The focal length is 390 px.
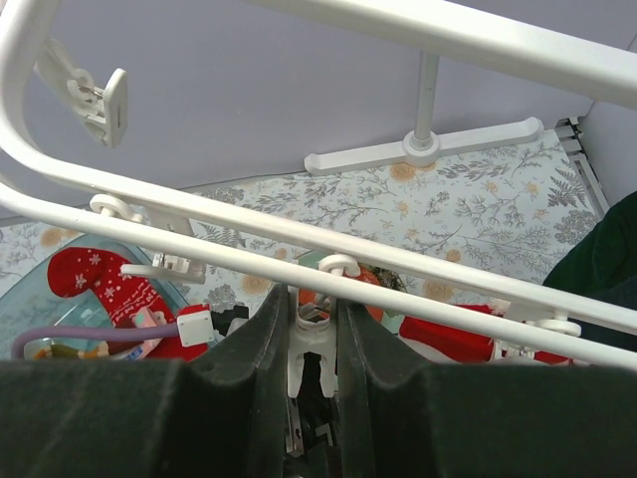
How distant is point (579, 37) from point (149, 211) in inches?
23.77

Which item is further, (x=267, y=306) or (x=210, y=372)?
(x=267, y=306)

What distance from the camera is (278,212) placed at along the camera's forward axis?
0.632m

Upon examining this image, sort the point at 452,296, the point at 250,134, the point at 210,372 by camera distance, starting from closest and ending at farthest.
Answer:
the point at 210,372 < the point at 452,296 < the point at 250,134

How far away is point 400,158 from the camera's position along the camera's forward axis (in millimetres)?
627

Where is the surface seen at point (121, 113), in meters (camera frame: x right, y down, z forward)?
(-0.075, -0.049, 0.147)

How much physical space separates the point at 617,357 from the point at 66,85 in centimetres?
19.5

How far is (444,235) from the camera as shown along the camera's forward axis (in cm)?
57.2

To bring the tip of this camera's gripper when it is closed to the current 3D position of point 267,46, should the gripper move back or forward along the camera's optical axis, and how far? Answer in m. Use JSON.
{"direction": "forward", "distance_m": 0.324}

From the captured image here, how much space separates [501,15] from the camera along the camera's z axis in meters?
0.466

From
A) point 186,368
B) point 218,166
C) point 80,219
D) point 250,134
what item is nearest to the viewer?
point 186,368

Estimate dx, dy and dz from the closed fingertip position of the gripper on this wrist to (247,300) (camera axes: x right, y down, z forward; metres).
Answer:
(-0.103, 0.064, 0.424)

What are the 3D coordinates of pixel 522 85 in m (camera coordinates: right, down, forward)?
(0.296, -0.231, 0.565)

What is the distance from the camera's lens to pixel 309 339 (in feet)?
0.451

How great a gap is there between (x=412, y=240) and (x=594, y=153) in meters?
0.324

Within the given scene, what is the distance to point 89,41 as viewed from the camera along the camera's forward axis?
0.447m

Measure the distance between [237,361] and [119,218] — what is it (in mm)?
61

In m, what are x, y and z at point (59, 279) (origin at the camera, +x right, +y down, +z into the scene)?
(-0.362, 0.050, 0.539)

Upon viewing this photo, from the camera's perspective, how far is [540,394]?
1.26 inches

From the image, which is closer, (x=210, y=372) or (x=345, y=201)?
(x=210, y=372)

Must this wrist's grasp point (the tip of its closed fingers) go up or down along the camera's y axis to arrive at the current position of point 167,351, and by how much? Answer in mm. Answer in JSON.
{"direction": "down", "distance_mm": 123}

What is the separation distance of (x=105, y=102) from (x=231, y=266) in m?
0.082

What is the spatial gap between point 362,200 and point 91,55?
1.334ft

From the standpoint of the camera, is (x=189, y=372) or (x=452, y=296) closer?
(x=189, y=372)

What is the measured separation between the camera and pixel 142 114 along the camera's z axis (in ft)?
1.789

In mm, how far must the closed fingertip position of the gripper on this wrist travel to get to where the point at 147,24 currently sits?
435

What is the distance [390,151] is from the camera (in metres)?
0.626
